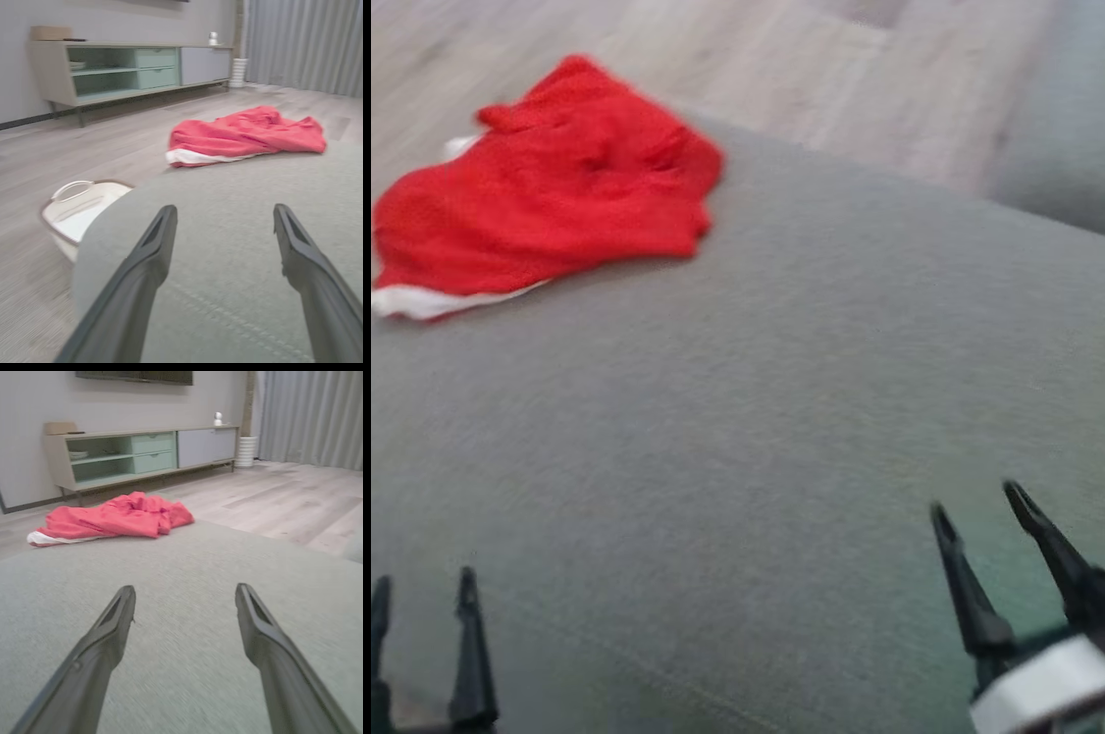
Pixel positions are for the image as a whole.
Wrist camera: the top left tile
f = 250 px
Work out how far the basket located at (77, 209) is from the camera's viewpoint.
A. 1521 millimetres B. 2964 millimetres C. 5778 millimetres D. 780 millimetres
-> D
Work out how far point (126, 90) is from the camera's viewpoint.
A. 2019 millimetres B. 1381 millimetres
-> A
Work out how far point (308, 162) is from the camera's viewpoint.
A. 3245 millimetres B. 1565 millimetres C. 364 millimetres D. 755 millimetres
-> C
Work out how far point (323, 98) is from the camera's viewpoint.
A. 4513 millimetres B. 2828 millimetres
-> B
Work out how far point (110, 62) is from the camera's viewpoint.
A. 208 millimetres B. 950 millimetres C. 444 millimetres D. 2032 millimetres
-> D
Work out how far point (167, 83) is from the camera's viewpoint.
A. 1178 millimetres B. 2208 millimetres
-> B
